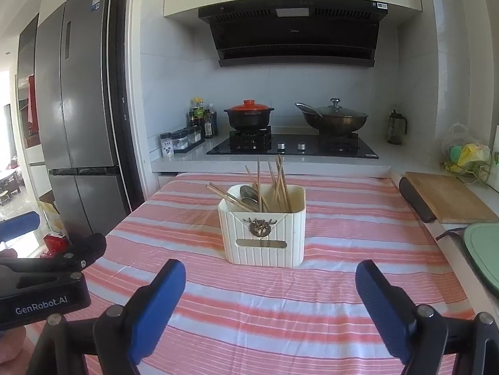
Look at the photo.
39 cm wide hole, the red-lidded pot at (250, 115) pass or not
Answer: yes
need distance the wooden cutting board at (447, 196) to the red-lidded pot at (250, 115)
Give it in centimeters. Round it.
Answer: approx. 89 cm
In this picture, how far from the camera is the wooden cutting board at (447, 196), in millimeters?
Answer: approx. 548 mm
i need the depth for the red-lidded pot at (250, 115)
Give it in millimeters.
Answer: approx. 1089 mm
